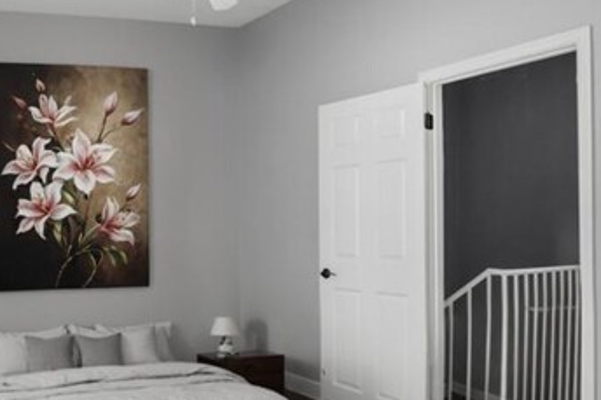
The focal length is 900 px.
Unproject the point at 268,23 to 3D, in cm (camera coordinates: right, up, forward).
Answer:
(-25, 133, 681)

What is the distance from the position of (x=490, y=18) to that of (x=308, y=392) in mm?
3001

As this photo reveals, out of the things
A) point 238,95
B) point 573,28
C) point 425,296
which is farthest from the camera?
point 238,95

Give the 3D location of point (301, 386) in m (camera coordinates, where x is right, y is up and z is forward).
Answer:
(0.00, -1.35, 6.48)

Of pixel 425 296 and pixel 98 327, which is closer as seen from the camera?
pixel 425 296

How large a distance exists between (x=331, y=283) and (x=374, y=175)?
2.82 feet

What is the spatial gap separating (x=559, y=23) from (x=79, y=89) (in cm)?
366

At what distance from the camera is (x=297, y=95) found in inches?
253

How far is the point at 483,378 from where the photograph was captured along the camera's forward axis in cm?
675

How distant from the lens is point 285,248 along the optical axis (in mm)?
6612

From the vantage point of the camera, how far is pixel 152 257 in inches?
270

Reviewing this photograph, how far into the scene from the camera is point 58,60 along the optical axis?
658 cm

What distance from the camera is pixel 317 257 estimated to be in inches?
244

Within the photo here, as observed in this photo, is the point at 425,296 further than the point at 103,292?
No

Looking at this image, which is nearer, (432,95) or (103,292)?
(432,95)

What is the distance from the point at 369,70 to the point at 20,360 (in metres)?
2.90

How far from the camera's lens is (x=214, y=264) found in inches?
280

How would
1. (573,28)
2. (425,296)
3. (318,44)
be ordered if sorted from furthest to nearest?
(318,44), (425,296), (573,28)

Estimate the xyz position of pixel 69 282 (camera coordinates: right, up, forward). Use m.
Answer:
(-1.72, -0.61, 6.53)

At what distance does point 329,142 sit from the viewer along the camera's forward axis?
19.4ft

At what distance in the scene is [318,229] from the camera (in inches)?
242

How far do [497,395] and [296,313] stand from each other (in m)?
1.57

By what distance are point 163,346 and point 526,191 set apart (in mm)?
2790
